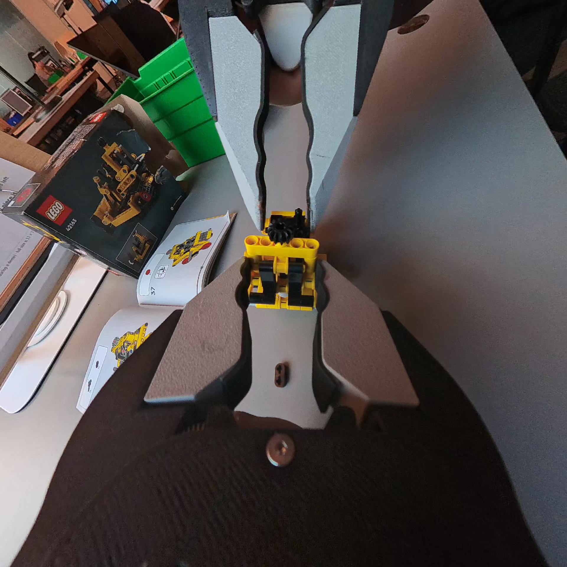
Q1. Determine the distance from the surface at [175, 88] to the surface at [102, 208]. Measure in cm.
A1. They're about 16.4 centimeters apart.

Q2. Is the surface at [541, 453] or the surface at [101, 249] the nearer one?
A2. Looks like the surface at [541, 453].

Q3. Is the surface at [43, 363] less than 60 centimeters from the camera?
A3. Yes.

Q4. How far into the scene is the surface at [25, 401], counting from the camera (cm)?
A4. Maybe 27.6 centimeters.

